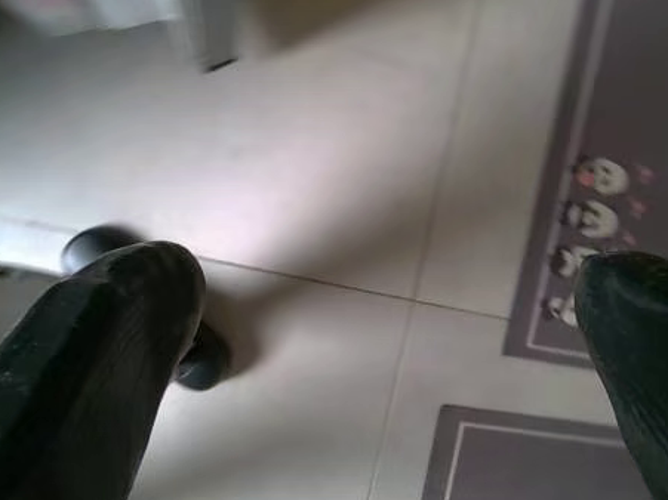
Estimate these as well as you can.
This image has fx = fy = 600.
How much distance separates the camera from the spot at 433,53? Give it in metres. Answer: Approx. 0.606 metres.
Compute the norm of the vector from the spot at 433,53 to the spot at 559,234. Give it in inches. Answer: Approx. 9.1 inches.
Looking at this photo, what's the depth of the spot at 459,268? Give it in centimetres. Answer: Approx. 62.9 centimetres.
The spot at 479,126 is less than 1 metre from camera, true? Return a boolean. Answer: True
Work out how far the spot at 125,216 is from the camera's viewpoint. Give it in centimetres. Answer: Approx. 57.4 centimetres.
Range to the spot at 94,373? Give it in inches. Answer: Approx. 2.6 inches.
